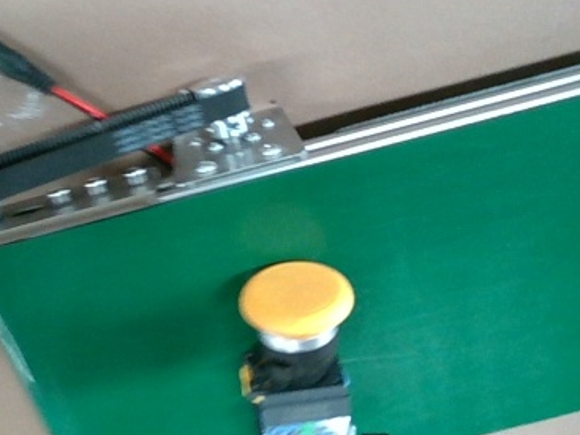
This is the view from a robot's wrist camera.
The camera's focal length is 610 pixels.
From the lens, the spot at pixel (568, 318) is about 10.4 inches away.
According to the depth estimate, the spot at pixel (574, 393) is 11.1 inches from the camera.
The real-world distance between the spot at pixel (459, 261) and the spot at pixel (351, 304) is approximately 1.8 inches.
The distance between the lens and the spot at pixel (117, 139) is 8.6 inches.
